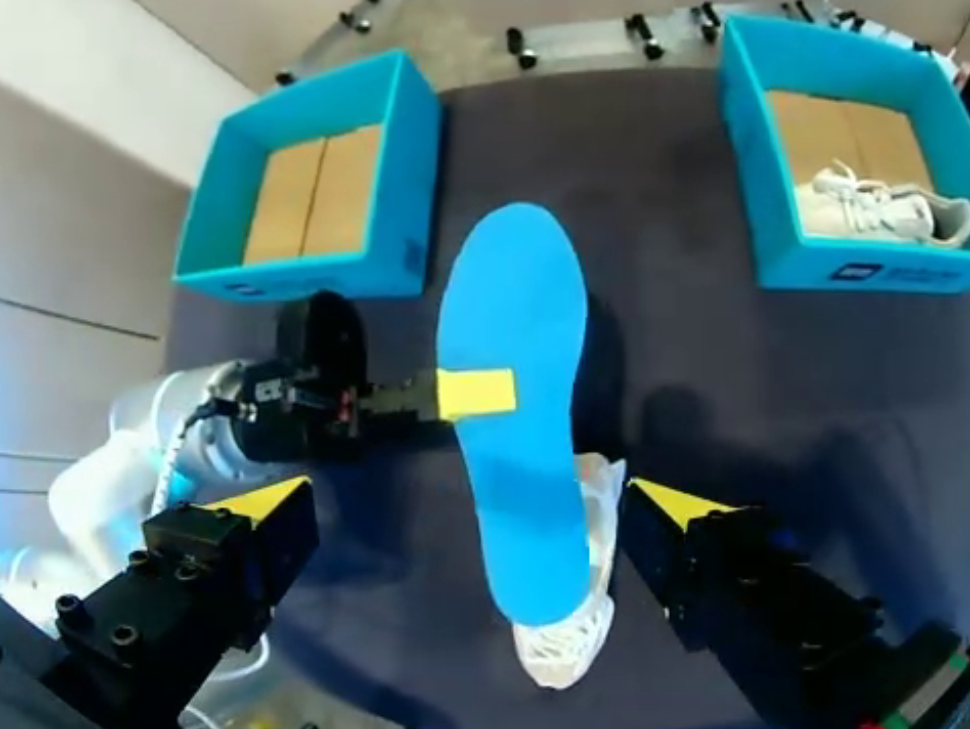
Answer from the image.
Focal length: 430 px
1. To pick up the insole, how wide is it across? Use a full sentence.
The span of the insole from edge to edge is 68mm.
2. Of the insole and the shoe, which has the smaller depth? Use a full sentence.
Between the shoe and the insole, the nearer to the camera turns out to be the insole.
